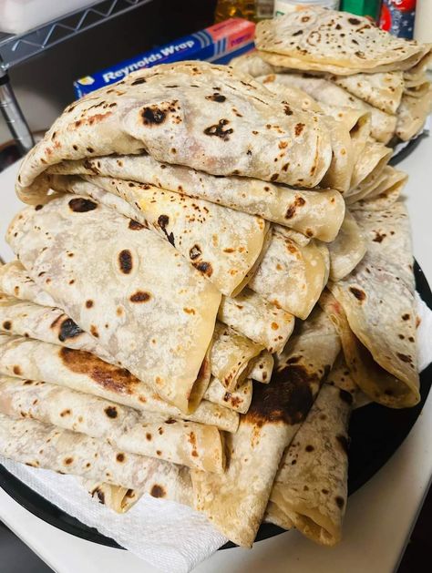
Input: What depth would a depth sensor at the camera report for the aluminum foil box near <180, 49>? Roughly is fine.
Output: approx. 93 centimetres
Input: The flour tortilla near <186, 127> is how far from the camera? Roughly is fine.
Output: approx. 48 centimetres
